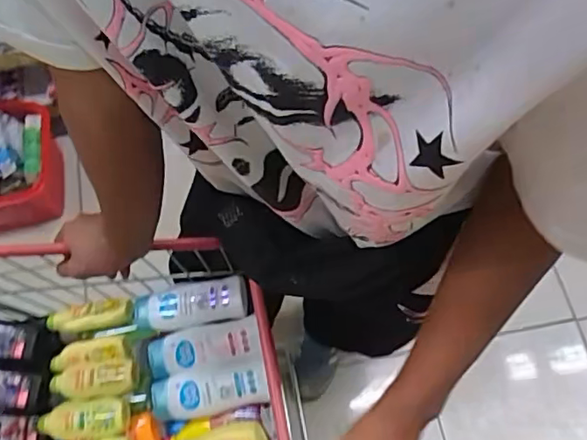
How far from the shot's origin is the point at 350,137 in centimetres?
30.1

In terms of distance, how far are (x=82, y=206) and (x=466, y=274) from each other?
1431mm

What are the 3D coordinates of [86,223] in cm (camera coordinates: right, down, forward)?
(-23.9, 0.4, 64.1)

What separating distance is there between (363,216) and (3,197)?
1350mm

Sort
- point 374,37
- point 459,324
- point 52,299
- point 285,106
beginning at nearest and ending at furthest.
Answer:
1. point 374,37
2. point 285,106
3. point 459,324
4. point 52,299

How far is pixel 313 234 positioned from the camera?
0.51 meters

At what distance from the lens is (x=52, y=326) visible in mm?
867

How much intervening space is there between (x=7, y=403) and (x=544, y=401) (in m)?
1.28

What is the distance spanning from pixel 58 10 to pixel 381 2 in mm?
206

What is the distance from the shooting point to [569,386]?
148.5cm

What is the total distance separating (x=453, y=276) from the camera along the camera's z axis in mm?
461

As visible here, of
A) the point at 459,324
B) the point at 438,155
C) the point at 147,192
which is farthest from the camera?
the point at 147,192

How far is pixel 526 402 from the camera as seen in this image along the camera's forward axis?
1.49 metres

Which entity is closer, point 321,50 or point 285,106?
point 321,50

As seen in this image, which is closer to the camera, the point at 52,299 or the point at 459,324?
the point at 459,324

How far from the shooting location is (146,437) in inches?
31.24

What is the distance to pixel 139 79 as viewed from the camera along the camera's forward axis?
38.4 centimetres

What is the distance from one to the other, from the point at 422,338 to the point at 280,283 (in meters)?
0.13

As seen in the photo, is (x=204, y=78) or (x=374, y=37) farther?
(x=204, y=78)

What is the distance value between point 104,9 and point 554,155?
26.2 centimetres

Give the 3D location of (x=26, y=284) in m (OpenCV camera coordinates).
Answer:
(-0.369, 0.089, 0.766)

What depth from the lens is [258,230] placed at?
52.3 centimetres

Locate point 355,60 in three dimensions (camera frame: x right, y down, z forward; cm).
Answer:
(2.6, -6.8, 24.2)
